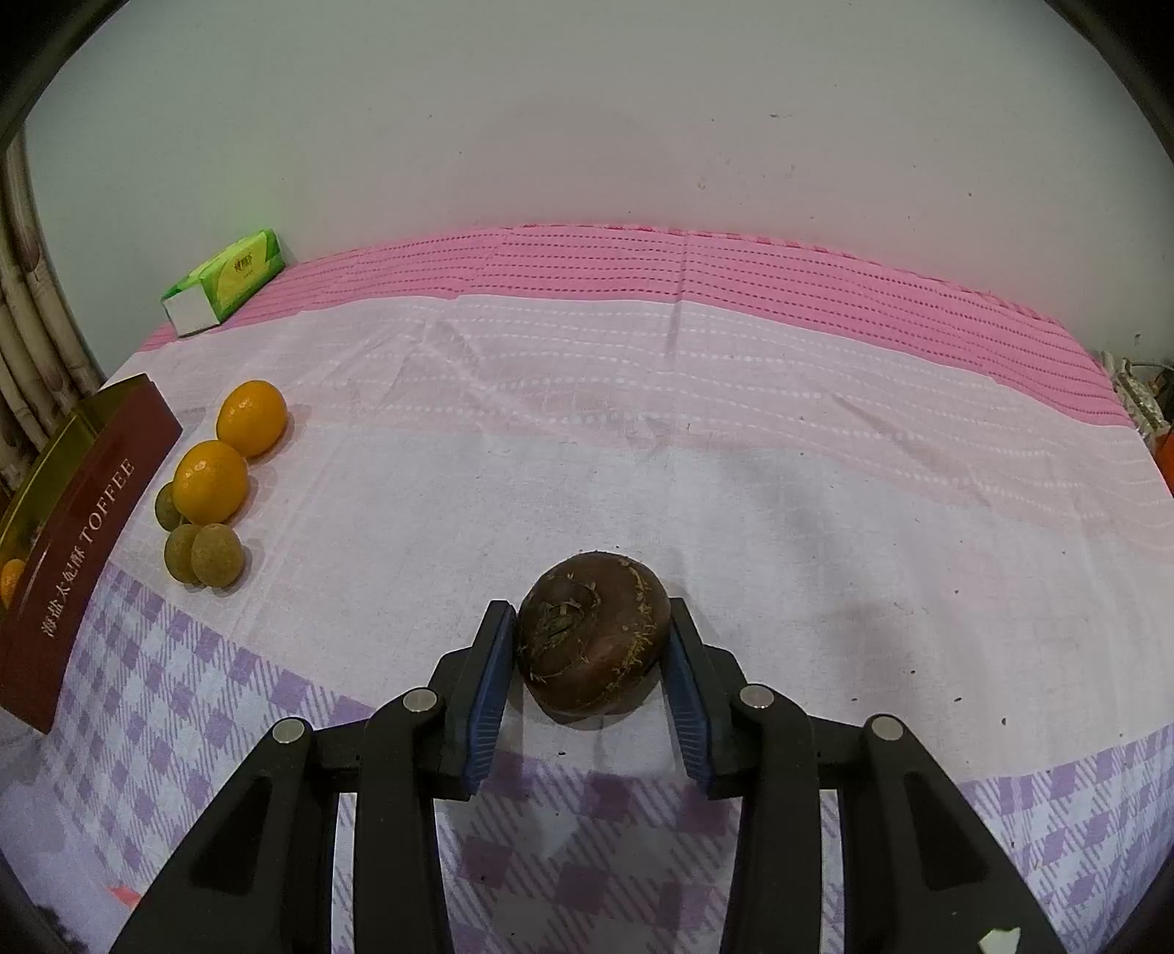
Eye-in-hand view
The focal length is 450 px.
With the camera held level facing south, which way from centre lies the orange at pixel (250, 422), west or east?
east
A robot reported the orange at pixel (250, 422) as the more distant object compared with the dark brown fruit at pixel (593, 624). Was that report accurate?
yes
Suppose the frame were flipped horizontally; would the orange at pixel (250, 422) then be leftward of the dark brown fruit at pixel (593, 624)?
no
